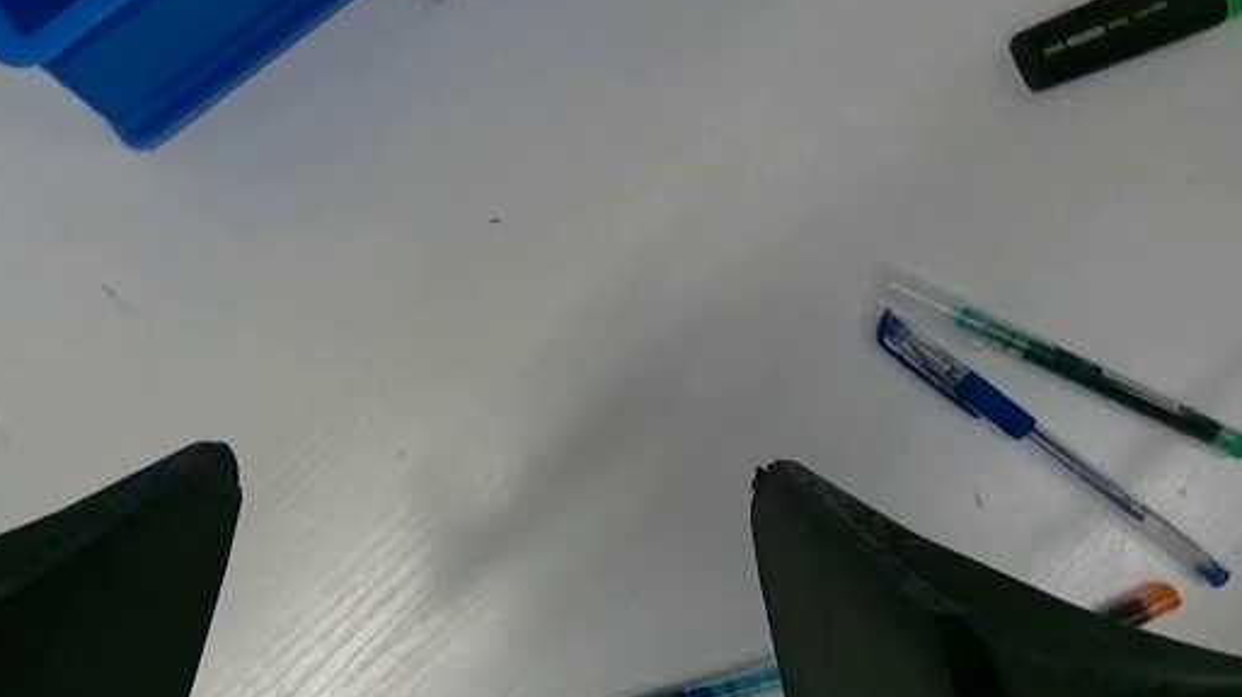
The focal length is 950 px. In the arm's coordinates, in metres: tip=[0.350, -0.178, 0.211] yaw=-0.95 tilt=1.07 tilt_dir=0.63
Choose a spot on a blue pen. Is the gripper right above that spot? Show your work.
Blue pen: at (911, 347)
Where the gripper would land: (526, 512)
Offset right in the image: about 0.139 m
Offset up in the image: about 0.059 m
Image right, in the arm's axes = (cos(yaw), sin(yaw)) = (cos(-0.95), sin(-0.95)) = (0.582, -0.813)
Image up, in the arm's axes = (-sin(yaw), cos(yaw)) = (0.813, 0.582)
Move = offset right * image right + offset up * image up = 0.139 * (0.582, -0.813) + 0.059 * (0.813, 0.582) = (0.129, -0.079) m
Goal = tip + move = (0.350, -0.178) + (0.129, -0.079) = (0.479, -0.257) m
Distance to move = sqrt(0.129^2 + (-0.079)^2) = 0.151 m
Lined up (within 0.02 m)? 0.151 >= 0.02, so no
